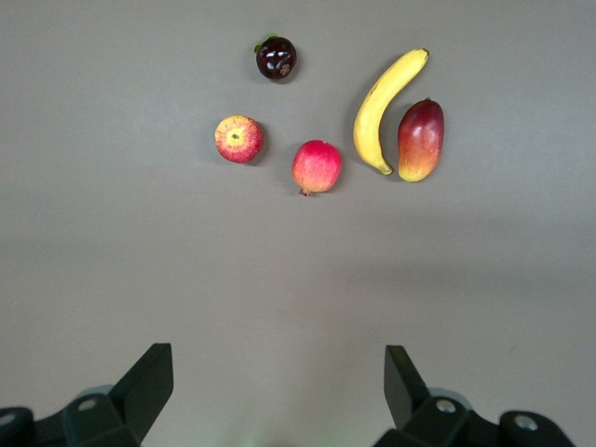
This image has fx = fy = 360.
How close are the fingertips to the apple @ (238, 135), distance-wise? Measure in cm. Answer in JSON. Answer: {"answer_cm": 42.5}
